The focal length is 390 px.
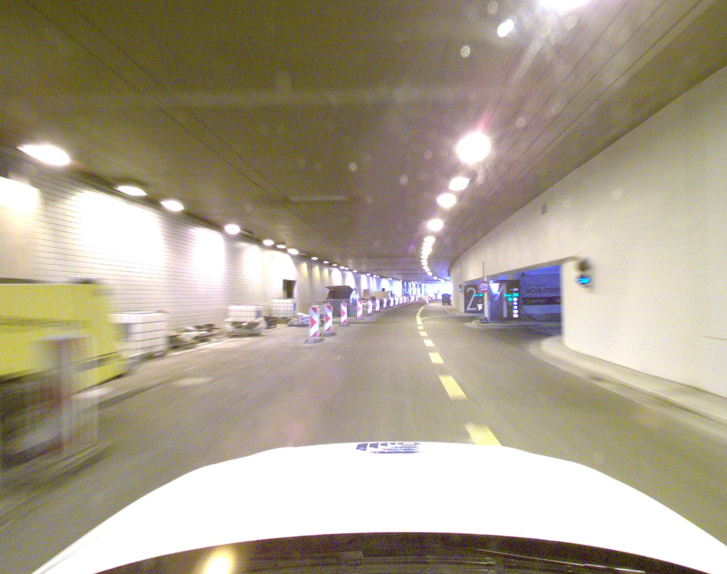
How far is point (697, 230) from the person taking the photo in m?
5.44

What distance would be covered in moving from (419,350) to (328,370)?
344cm

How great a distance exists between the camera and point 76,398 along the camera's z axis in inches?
144

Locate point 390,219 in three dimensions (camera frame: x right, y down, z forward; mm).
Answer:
(1079, -2572, 15138)

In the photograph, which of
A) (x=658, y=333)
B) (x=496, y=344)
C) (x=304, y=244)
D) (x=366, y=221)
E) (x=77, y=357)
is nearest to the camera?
(x=77, y=357)

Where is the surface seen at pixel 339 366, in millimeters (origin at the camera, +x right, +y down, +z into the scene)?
(-504, 1699, 8481)

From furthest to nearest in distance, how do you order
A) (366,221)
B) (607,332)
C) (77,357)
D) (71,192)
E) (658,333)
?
(366,221), (71,192), (607,332), (658,333), (77,357)

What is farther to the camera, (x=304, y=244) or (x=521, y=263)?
(x=304, y=244)

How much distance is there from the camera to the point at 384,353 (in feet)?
33.6

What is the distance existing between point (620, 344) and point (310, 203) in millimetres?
9340

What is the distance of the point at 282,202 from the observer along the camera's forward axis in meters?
12.6

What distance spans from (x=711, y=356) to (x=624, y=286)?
2.29m

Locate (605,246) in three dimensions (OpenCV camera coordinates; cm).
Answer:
(502, -83, 791)

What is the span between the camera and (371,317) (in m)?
26.6

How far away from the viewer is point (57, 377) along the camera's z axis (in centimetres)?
363

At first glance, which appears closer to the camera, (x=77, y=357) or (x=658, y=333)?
(x=77, y=357)

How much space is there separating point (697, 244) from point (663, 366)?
80.9 inches

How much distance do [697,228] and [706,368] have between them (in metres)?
1.96

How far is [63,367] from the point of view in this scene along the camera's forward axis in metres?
3.66

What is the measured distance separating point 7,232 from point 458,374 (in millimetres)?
8946

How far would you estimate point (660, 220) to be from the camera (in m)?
6.23

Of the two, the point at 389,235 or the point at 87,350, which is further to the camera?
the point at 389,235

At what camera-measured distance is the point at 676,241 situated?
19.3ft
